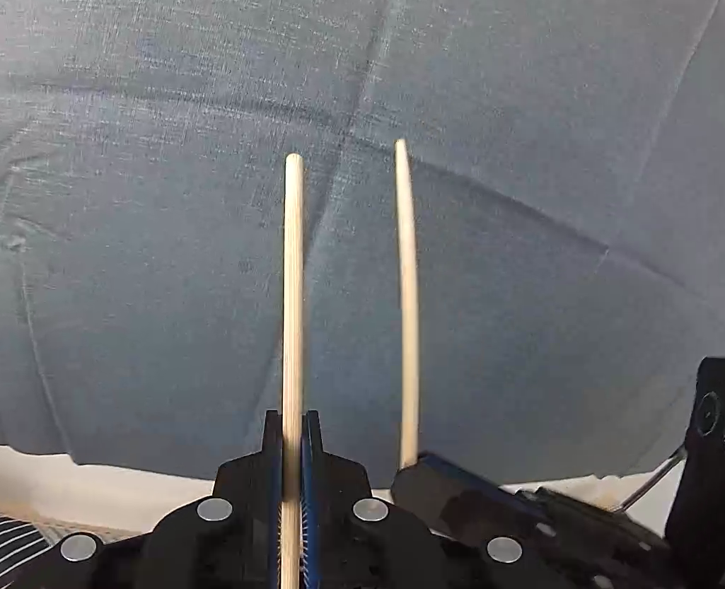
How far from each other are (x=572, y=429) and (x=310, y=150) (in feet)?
1.326

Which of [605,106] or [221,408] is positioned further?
[221,408]

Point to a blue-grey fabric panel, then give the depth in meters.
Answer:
(218, 105), 0.168 meters

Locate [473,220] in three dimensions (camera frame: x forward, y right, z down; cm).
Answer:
(23.6, 6.3, -4.1)

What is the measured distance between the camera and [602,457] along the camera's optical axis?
1.688 feet

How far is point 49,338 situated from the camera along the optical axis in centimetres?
21.4

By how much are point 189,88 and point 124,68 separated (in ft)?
0.100

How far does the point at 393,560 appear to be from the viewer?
64mm

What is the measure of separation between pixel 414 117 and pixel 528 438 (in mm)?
341

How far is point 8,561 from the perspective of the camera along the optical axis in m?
0.193

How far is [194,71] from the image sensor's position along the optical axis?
0.157 meters

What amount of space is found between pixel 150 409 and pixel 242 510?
232mm

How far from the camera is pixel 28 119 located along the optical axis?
14.4 centimetres

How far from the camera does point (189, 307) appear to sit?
225mm

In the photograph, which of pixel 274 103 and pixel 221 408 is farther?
pixel 221 408

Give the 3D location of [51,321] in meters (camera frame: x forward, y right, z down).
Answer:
(0.208, -0.181, 0.014)

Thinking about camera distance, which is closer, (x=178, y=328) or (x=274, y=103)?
(x=274, y=103)

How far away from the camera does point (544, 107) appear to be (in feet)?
0.678
